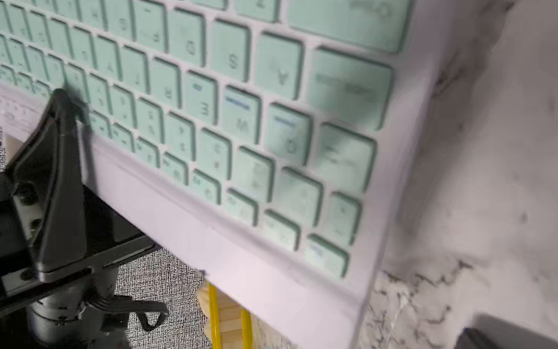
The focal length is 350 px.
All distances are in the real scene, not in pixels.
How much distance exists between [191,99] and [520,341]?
0.104 metres

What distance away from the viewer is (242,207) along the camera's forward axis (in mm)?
112

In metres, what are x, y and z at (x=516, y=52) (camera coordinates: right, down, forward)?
(0.051, -0.024, 0.071)

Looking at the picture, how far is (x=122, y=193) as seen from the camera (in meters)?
0.157

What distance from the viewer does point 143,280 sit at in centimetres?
81.0

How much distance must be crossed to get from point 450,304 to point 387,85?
67mm

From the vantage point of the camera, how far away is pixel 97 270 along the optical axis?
19.2cm

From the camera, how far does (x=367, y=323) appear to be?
164mm

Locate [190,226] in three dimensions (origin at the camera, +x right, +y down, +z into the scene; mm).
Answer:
(-33, 18, 134)

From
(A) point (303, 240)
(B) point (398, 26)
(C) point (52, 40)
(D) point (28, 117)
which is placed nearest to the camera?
(B) point (398, 26)

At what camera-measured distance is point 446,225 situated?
101mm

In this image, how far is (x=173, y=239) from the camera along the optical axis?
0.146m

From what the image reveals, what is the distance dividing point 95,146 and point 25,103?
0.059 m

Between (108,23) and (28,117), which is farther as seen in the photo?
(28,117)

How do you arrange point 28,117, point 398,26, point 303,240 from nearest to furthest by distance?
point 398,26
point 303,240
point 28,117

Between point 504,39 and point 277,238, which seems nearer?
point 504,39

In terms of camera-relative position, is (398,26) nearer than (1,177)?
Yes

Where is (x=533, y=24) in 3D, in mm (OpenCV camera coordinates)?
(52, -28, 67)

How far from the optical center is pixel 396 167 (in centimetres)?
7.8

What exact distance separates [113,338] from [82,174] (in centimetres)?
9.7

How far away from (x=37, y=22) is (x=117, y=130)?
0.186 ft

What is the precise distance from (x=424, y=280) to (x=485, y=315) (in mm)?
26

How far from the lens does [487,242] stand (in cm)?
8.6
